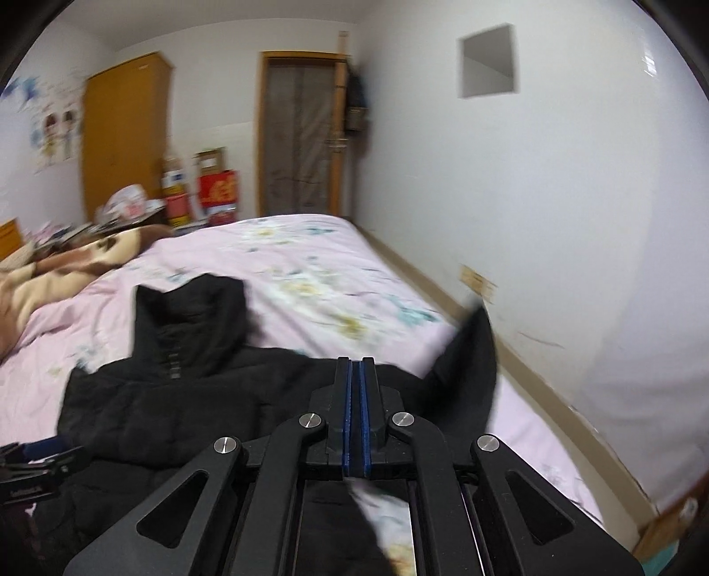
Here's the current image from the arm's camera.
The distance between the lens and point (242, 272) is 0.725 m.
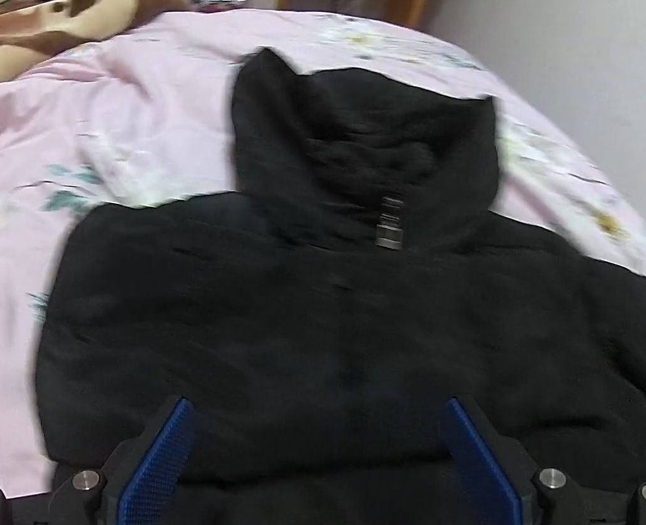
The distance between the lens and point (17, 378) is 0.193 m.
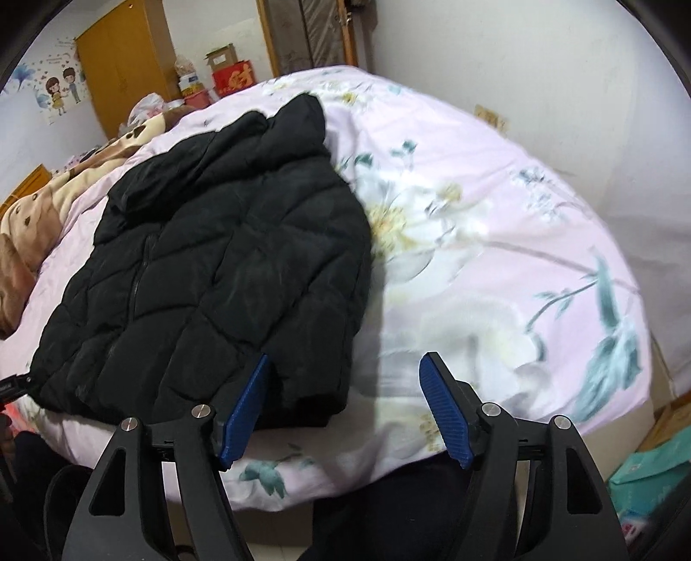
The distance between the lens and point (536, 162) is 0.237 m.
